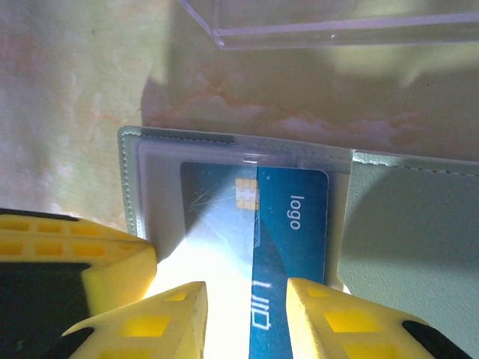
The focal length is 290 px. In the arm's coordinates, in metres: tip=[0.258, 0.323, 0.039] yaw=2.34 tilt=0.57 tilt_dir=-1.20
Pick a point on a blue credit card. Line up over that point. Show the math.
Blue credit card: pixel (296, 225)
Where the gripper would land: (266, 272)
Error right in the image ~ 0.010 m
Error up in the image ~ 0.020 m
Image right, in the arm's axes = (cos(yaw), sin(yaw)) = (cos(2.34), sin(2.34)) = (-0.696, 0.718)
Image up, in the arm's axes = (-sin(yaw), cos(yaw)) = (-0.718, -0.696)
Move = error right * image right + error up * image up = 0.010 * (-0.696, 0.718) + 0.020 * (-0.718, -0.696) = (-0.021, -0.007) m
Target = tip + move = (0.258, 0.323) + (-0.021, -0.007) = (0.237, 0.316) m
Length of the move = sqrt((-0.021)**2 + (-0.007)**2) = 0.022 m
Lined up before moving (within 0.02 m)? 0.022 >= 0.02, so no
